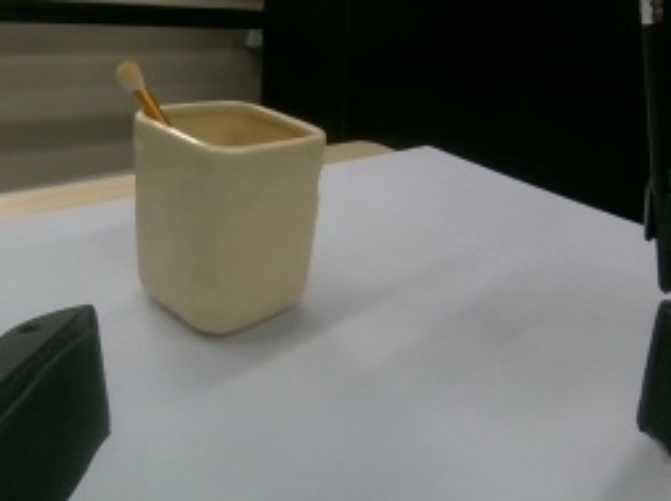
Looking at the cup at (x=226, y=163), how wide is it (millimetres)? Format: JSON
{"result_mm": 97}
I need the length of the cup at (x=226, y=163). Measure in millimetres. Format: JSON
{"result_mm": 138}
What's the camera's distance to the cup at (x=226, y=163) (millimetres)? Format: JSON
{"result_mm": 267}
